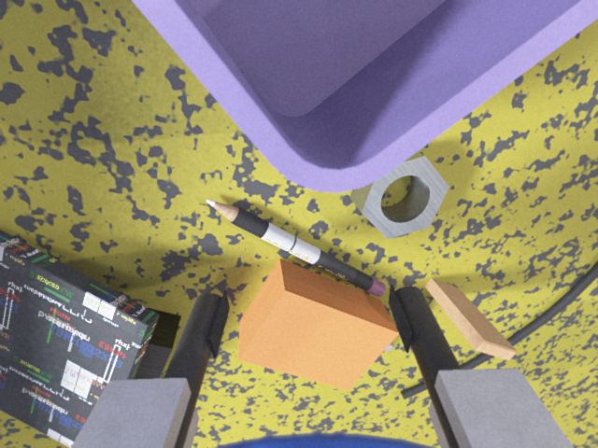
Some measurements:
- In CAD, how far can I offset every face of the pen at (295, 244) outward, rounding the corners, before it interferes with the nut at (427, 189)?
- 2.9 cm.
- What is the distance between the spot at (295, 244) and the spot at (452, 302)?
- 9.8 cm.
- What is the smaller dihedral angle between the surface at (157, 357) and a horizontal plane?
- 0 deg.
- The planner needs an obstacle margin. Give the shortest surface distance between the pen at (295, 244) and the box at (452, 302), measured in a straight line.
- 3.0 cm.
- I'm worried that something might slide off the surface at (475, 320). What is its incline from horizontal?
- 90 deg.
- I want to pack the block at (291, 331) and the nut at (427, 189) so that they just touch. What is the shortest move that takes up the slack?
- 4.4 cm.
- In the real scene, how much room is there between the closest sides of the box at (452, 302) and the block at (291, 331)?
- 3.0 cm.
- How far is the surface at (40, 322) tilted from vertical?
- 70 deg.
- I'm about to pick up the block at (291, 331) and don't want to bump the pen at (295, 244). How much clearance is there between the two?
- 0.4 cm.
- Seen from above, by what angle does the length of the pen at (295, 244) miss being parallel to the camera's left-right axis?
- 34 deg.
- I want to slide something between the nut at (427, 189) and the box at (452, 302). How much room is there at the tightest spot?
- 5.3 cm.
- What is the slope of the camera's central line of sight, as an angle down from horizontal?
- 62 deg.
